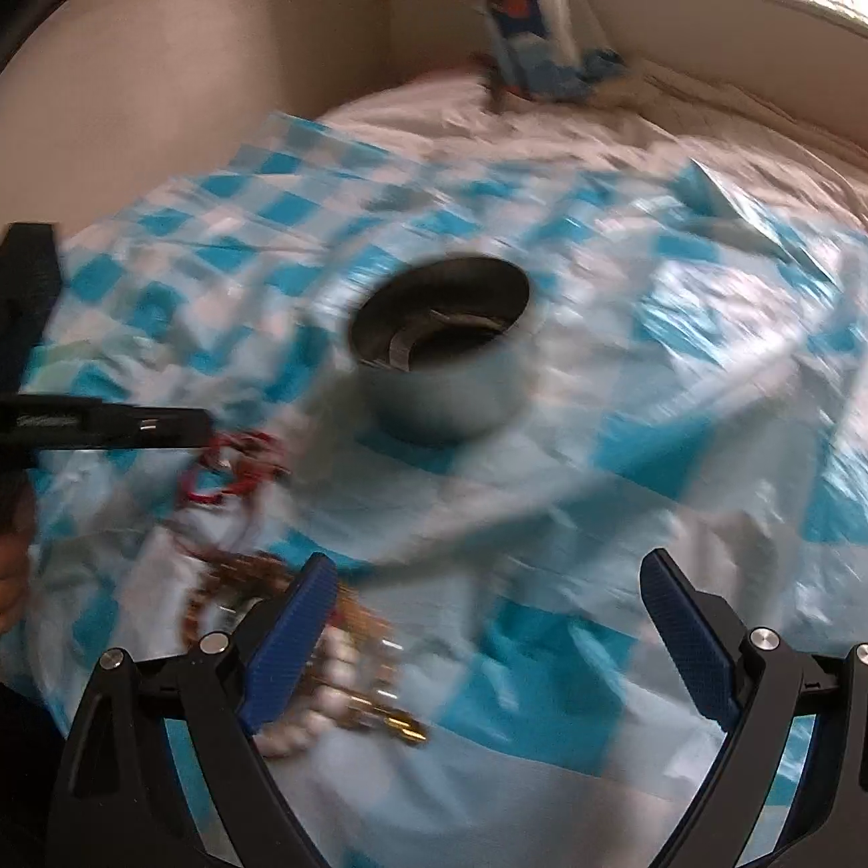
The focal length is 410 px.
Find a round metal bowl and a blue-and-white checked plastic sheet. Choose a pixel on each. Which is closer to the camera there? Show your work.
Round metal bowl: at (444, 338), depth ≈ 22.3 cm
Blue-and-white checked plastic sheet: at (759, 396), depth ≈ 15.5 cm
Depths: 15.5 < 22.3
Closer: blue-and-white checked plastic sheet
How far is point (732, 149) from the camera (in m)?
0.413
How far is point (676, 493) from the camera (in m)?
0.149
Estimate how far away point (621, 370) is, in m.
0.205
